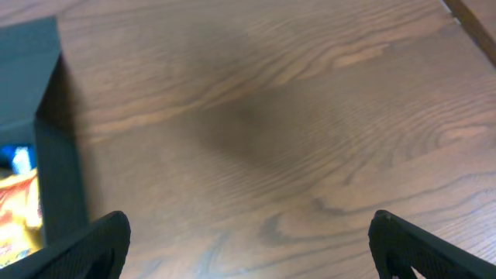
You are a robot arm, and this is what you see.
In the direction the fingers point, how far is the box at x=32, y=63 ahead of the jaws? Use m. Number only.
0.309
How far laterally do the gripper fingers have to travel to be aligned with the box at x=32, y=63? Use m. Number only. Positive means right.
-0.320
